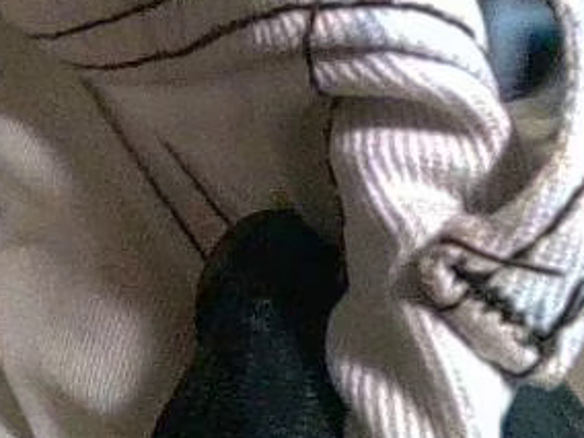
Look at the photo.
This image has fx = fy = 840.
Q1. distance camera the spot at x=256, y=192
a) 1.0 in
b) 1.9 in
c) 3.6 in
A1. c

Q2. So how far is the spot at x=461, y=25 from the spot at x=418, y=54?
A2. 0.2 in.

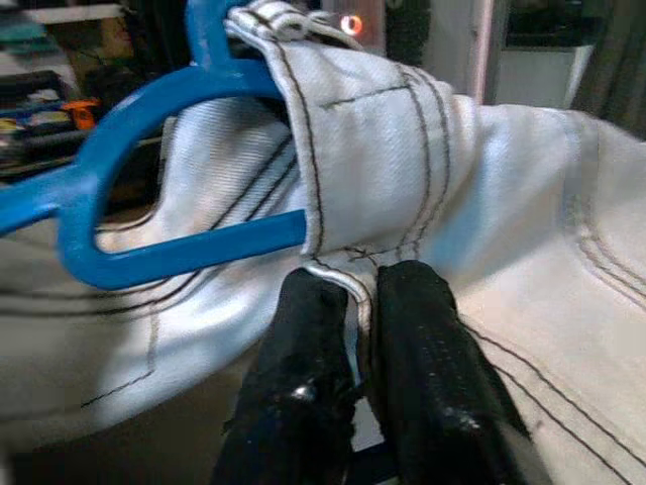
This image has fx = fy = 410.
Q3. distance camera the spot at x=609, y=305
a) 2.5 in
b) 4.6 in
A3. b

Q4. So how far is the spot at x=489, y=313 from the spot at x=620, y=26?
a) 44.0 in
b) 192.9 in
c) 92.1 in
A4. a

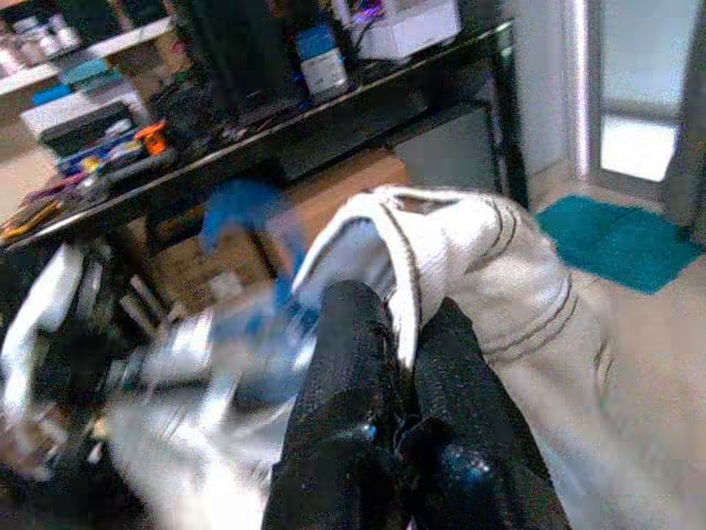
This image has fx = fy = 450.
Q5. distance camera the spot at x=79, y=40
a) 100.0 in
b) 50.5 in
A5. b

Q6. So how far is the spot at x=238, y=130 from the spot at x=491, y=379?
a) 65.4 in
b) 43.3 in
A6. b

